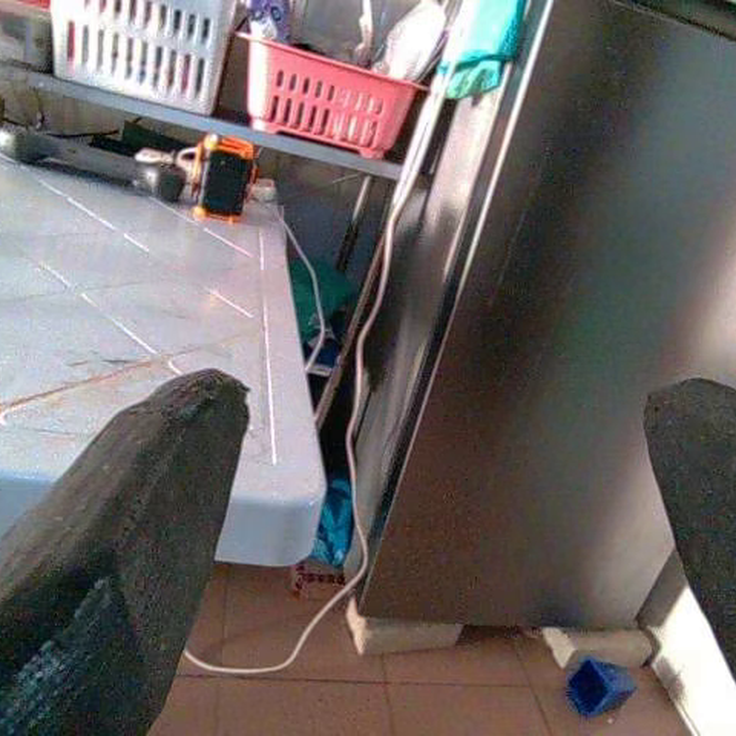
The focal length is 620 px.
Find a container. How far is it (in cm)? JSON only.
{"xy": [308, 95], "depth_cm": 91.2}
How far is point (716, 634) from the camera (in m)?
0.081
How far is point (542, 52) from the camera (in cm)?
72.9
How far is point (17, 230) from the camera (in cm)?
53.0
